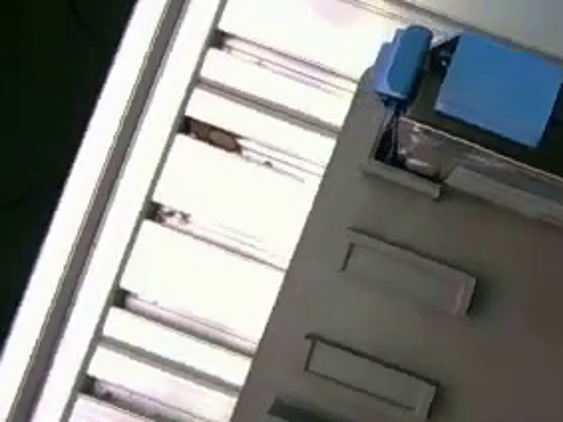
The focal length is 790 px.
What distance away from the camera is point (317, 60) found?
34.5 cm

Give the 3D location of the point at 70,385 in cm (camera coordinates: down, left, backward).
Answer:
(7.4, 8.9, -35.8)

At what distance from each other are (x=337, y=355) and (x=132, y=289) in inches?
3.74

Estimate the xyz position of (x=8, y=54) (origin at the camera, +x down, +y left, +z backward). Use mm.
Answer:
(-235, 401, -1249)

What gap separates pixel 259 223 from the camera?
348 mm

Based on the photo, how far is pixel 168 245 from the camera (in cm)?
35.4

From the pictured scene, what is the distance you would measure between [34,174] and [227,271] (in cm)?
96.2

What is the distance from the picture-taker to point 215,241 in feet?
1.159

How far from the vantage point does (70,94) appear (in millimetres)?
1238

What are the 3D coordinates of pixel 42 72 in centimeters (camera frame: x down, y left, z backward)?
(-20.8, 35.1, -124.3)

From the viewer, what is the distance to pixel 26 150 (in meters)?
1.248

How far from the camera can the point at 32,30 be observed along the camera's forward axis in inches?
48.99

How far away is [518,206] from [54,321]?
0.683 ft

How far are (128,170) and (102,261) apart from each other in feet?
0.134

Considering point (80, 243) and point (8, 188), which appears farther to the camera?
point (8, 188)

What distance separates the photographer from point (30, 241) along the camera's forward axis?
49.13 inches

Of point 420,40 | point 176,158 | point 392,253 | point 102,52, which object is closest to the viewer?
point 420,40

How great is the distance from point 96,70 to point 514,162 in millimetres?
1119

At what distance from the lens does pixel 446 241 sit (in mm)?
324

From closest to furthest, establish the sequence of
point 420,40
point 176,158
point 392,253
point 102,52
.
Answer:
point 420,40
point 392,253
point 176,158
point 102,52

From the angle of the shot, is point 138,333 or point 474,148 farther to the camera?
point 138,333

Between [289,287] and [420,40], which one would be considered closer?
[420,40]
